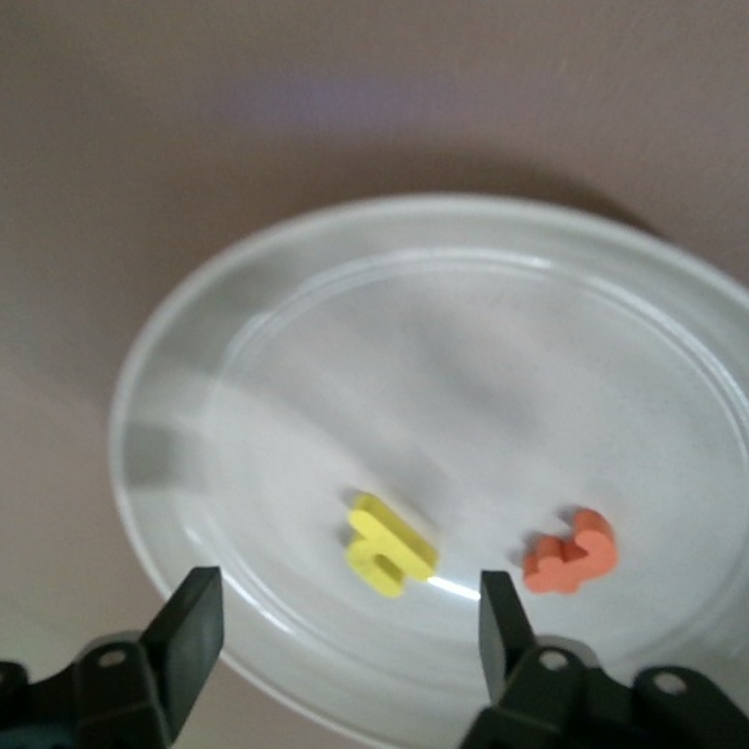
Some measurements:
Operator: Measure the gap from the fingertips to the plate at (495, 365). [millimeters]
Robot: 73 mm
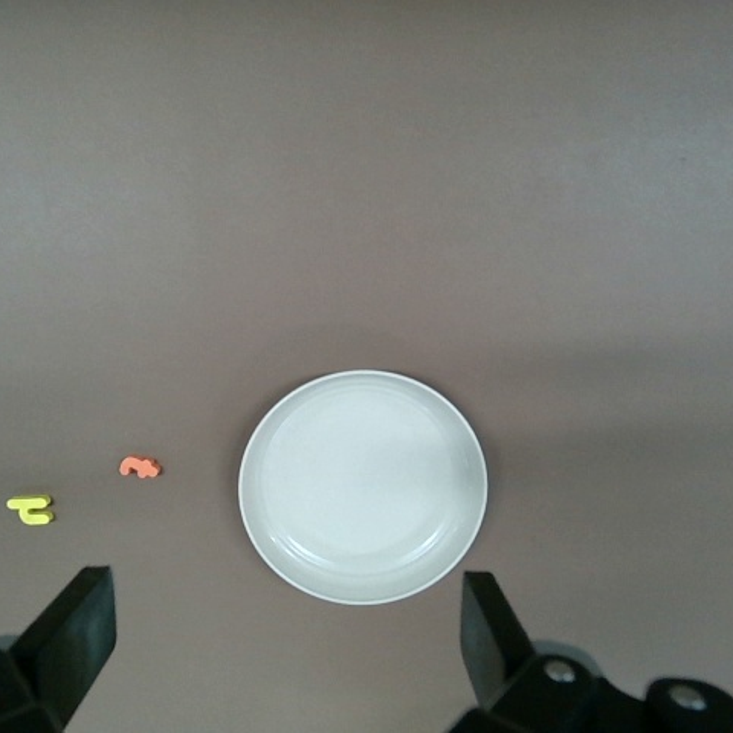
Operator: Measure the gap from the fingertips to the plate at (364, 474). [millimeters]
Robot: 328 mm
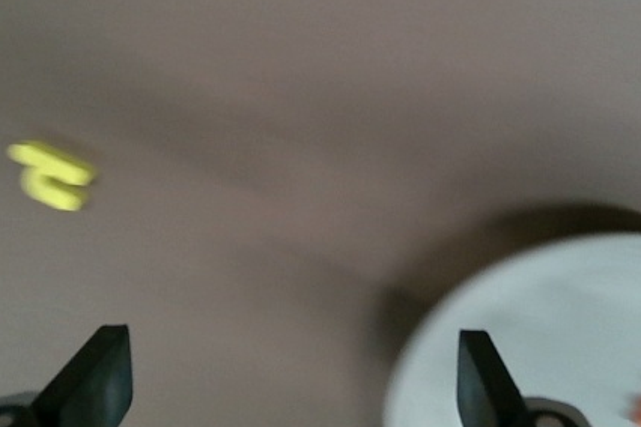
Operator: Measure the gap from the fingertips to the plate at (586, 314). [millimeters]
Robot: 167 mm
